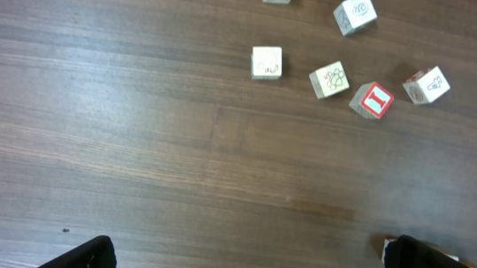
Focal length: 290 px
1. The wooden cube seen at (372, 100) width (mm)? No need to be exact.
38
